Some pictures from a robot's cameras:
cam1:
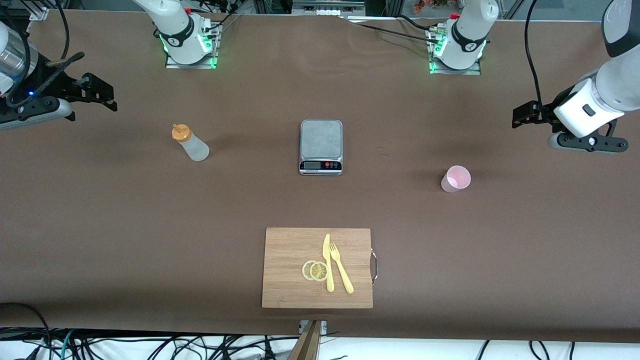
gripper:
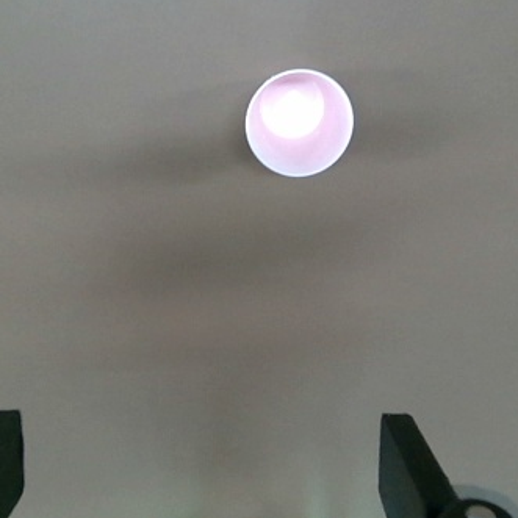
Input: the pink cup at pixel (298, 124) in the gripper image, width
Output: Maybe 8.8 cm.
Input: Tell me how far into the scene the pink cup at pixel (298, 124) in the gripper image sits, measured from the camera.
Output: 50.9 cm or so.
